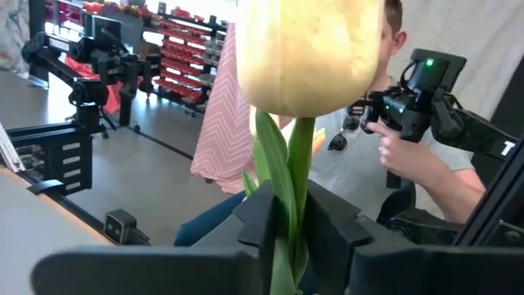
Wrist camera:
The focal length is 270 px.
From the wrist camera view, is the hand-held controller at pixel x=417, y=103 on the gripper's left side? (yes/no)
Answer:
No.
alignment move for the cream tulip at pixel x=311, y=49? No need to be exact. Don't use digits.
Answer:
Two millimetres to the right, fifty-six millimetres up.
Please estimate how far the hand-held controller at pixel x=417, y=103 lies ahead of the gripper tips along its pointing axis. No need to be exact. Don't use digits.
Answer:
Three hundred twenty-six millimetres.
